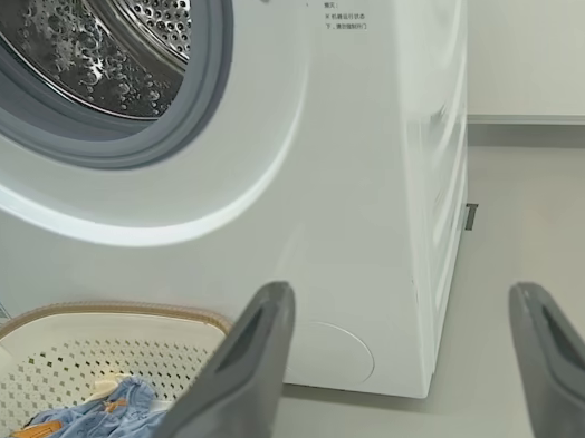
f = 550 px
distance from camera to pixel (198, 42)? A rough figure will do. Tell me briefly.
Estimated at 467 mm.
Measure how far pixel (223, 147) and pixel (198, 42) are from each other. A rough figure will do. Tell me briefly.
89 mm or so.
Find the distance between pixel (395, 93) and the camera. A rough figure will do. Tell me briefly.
Roughly 415 mm from the viewpoint.
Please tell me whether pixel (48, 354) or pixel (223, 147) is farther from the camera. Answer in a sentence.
Pixel (48, 354) is deeper.
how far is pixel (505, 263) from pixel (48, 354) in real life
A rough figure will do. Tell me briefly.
Estimated: 637 mm.
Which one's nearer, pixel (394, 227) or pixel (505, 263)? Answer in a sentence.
That would be pixel (394, 227).
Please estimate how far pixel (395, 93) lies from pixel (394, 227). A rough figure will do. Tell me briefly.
About 119 mm apart.
